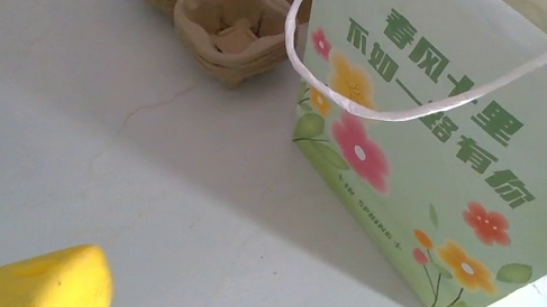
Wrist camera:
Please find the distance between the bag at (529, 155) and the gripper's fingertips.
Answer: approximately 0.137 m
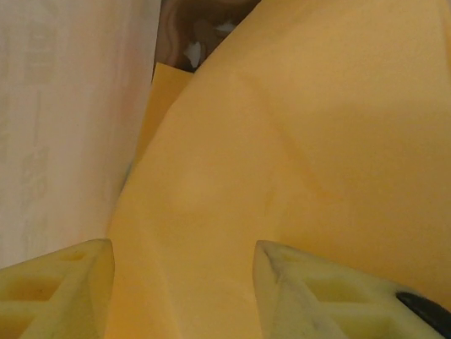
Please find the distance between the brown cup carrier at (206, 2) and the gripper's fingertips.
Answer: approximately 0.206 m
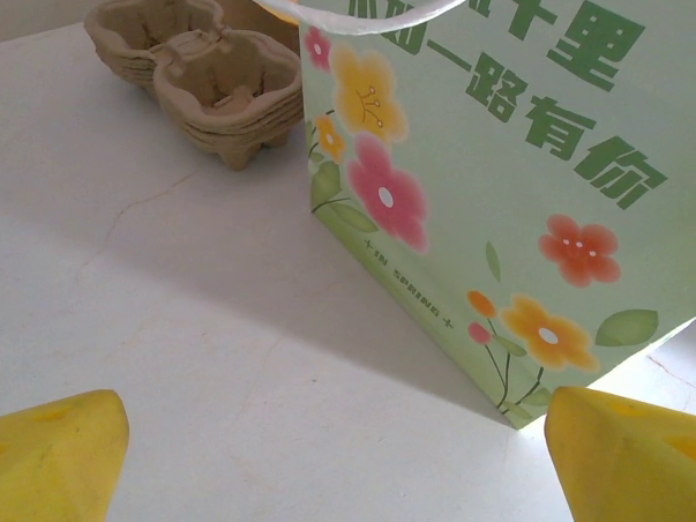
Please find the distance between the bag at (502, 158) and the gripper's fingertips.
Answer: approximately 0.120 m
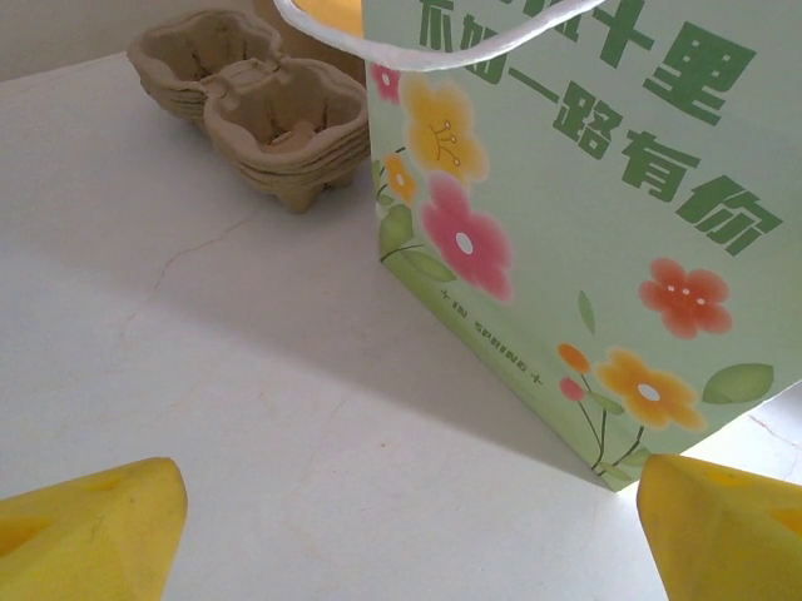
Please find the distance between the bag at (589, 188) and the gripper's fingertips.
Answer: approximately 0.117 m
